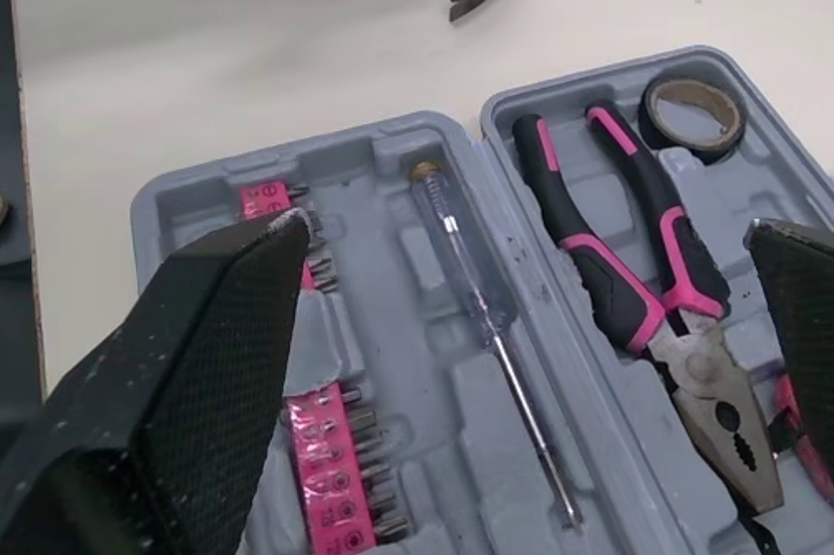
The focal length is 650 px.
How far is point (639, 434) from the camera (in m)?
0.20
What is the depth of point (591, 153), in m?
0.26
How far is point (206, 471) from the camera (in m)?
0.07
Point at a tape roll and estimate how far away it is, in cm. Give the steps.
Position in the image: (712, 100)
Edge pixels: (640, 104), (742, 132)
Size in pixels = √((742 − 640)² + (132 − 104)²) = 106 px
Real size ≈ 4.3 cm
Depth = focal length × real size ÷ size in pixels = 650 × 4.3 ÷ 106 = 26.4 cm
